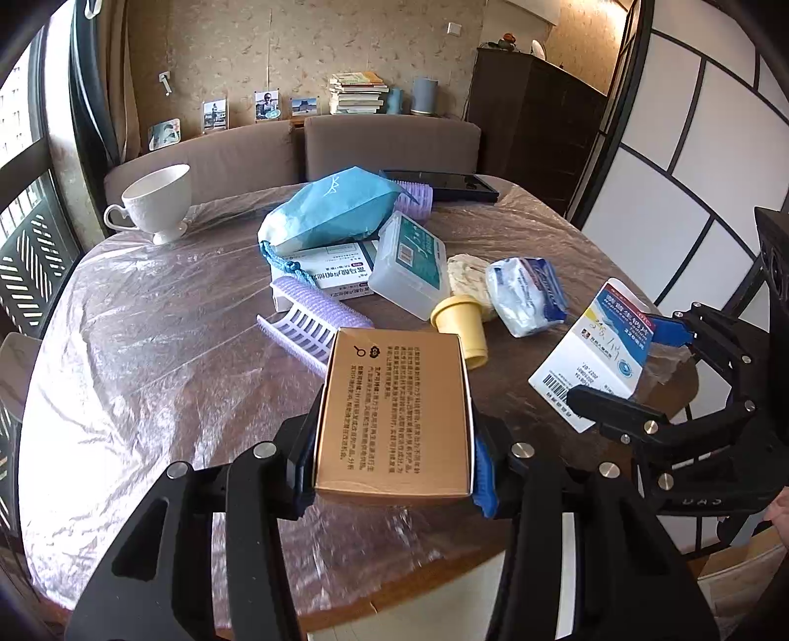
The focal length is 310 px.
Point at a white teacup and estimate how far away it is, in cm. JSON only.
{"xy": [157, 201], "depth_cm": 21.2}
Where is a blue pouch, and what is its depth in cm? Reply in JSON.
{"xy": [346, 205], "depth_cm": 21.6}
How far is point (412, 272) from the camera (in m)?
0.192
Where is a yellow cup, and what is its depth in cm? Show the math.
Position in the image: (458, 314)
Edge pixels: (444, 299), (487, 353)
Span in the image = √((487 - 444)² + (353 - 299)²) = 69 px
Actual span ≈ 4.3 cm
Distance = focal length × actual span / span in the image = 310 × 4.3 / 69 = 19.3 cm
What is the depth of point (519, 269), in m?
0.197
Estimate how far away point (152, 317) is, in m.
0.187
